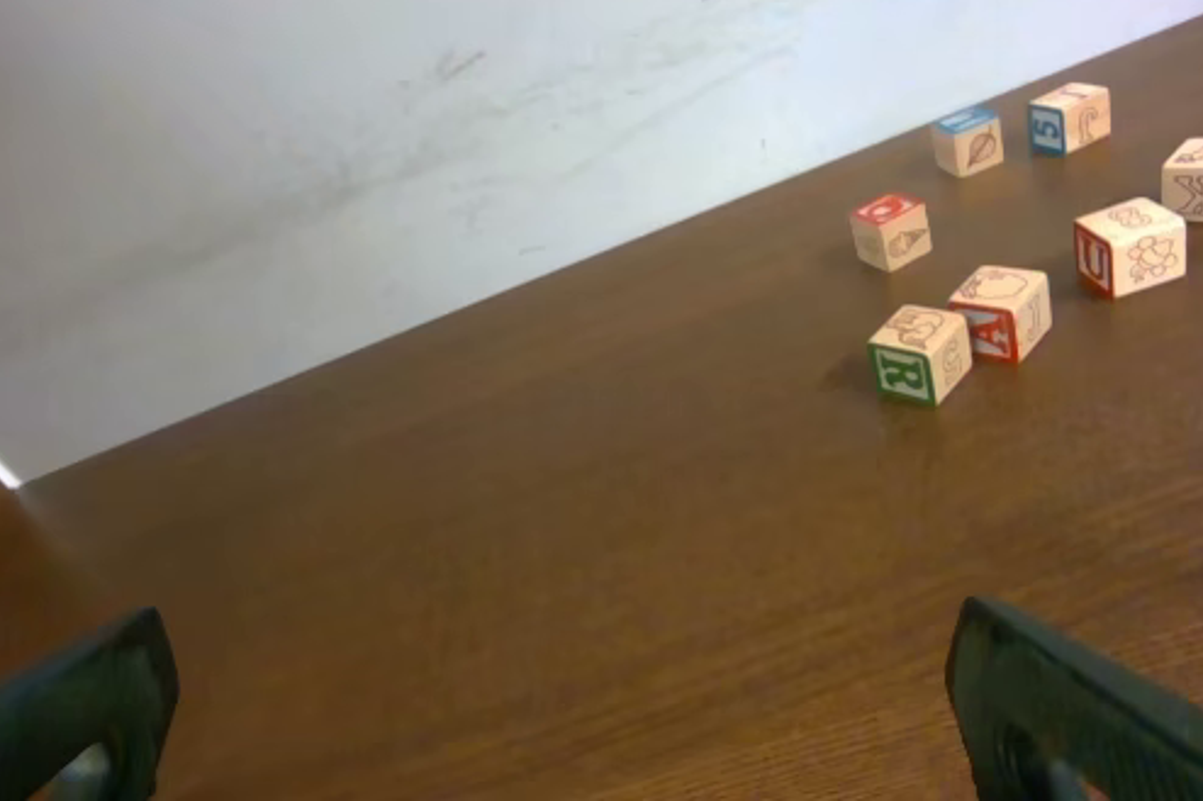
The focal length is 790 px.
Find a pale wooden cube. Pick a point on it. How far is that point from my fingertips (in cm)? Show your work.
Where the fingertips would meet: pixel (558, 644), depth ≈ 9.5 cm
Pale wooden cube: pixel (999, 300), depth ≈ 34.0 cm
Forward = object depth − fingertip depth = 34.0 − 9.5 = 24.5 cm
Right of the fingertips ≈ 18.8 cm
Down from the fingertips ≈ -6.1 cm
Total distance = √(forward² + right² + down²) = √(24.5² + 18.8² + (-6.1)²) = 31.5 cm
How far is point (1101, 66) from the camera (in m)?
0.552
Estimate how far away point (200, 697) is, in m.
0.377
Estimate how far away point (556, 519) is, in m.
0.384
